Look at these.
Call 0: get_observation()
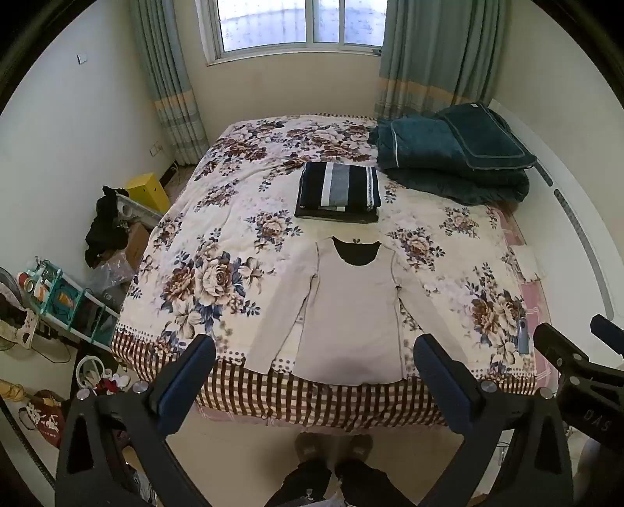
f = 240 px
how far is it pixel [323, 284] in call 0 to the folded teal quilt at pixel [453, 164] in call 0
30.5 inches
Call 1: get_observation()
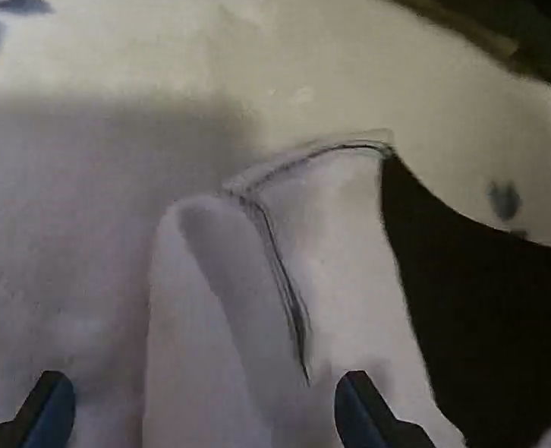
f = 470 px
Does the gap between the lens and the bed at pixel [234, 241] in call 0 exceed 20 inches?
Yes
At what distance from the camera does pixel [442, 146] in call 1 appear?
7.0 inches
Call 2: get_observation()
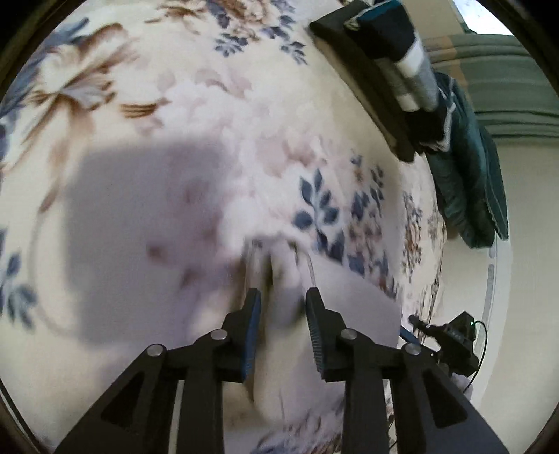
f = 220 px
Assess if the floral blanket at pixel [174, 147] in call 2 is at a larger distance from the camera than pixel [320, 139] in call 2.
No
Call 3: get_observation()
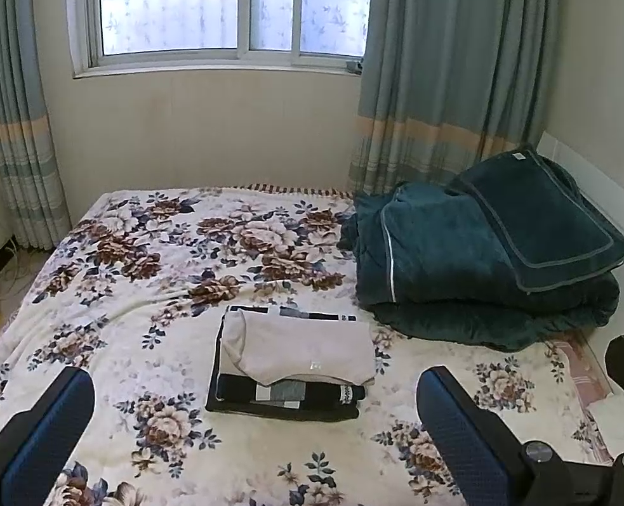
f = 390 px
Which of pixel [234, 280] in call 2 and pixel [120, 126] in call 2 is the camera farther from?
Pixel [234, 280] in call 2
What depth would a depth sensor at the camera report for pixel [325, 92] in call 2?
9.2 inches
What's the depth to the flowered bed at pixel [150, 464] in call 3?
24.8 inches
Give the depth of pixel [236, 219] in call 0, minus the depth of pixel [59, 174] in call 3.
-30.3 inches
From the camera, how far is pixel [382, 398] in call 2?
1.8 inches
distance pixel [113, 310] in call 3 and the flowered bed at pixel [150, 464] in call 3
18.6 inches
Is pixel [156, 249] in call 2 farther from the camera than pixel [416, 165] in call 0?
No
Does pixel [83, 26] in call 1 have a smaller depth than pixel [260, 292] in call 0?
Yes
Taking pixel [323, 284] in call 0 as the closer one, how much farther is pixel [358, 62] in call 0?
17.0 inches
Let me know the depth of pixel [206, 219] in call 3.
52.7 inches
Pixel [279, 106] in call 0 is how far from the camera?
62.5 inches
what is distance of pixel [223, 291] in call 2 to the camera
6.1 inches
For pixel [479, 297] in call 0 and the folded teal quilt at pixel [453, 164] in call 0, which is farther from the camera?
The folded teal quilt at pixel [453, 164] in call 0
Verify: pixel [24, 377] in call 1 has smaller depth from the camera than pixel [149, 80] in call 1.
Yes
